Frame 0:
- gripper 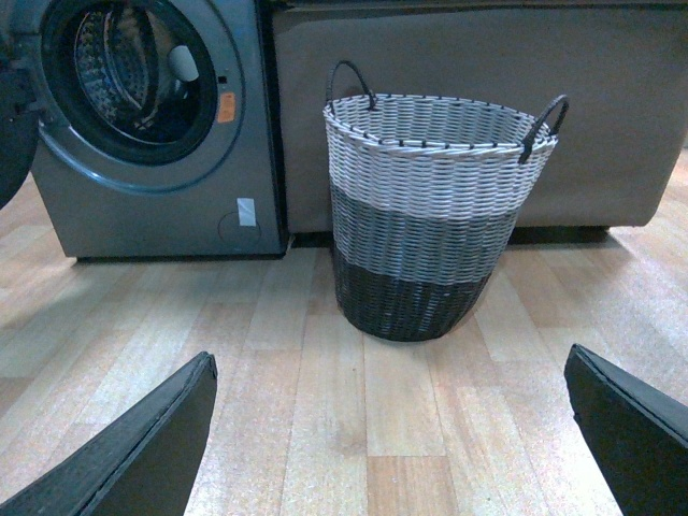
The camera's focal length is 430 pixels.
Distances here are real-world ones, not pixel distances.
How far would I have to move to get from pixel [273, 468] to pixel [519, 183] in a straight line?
59.1 cm.
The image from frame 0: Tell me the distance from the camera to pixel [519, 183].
69.7 cm.
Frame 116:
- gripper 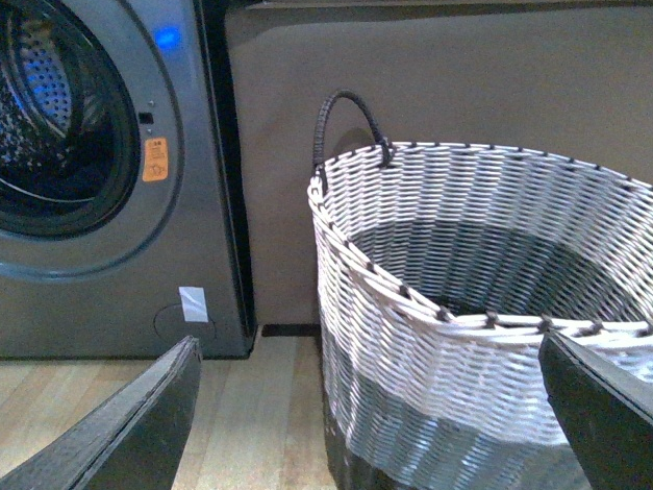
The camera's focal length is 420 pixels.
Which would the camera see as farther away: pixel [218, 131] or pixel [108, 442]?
Pixel [218, 131].
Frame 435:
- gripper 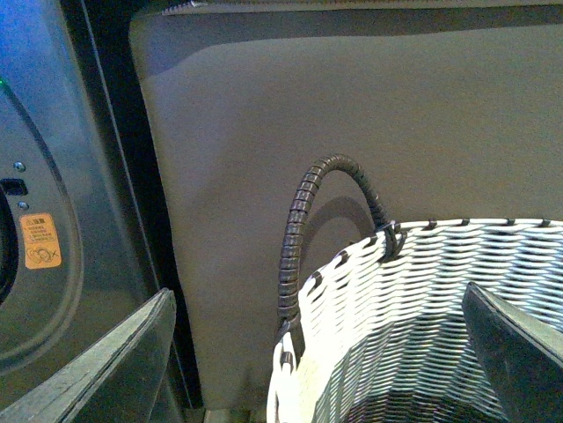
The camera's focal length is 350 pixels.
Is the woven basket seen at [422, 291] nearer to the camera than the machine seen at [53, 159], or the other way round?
The machine.
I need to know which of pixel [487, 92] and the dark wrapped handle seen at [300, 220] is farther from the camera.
Pixel [487, 92].
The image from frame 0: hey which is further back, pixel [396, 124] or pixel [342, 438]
Pixel [396, 124].
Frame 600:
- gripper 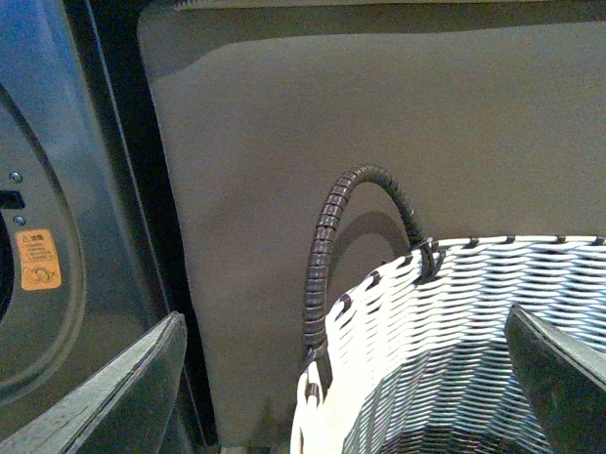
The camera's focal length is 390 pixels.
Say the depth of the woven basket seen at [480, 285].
32.8 cm.
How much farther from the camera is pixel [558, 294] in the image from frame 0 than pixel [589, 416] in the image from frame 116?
92.0 cm.
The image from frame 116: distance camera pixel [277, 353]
81.5 cm.
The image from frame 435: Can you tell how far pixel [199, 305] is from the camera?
39.1 cm.
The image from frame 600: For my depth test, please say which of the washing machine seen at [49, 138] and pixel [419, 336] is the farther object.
Pixel [419, 336].
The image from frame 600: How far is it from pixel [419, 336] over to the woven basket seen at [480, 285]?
6.8 cm.
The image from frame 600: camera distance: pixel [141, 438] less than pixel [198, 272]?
Yes.
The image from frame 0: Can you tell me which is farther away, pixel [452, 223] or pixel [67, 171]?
Pixel [67, 171].
